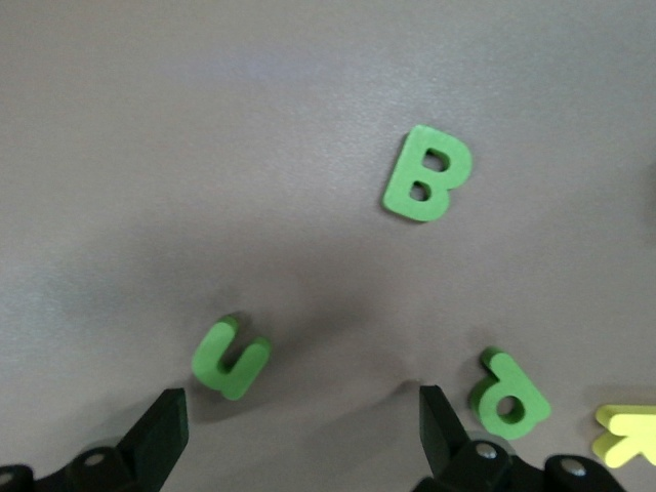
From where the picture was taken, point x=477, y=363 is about 6.4 inches away.
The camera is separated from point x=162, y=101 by 5.8 inches.
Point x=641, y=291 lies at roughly 6.3 inches from the camera.
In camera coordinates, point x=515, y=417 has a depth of 6.3 inches.
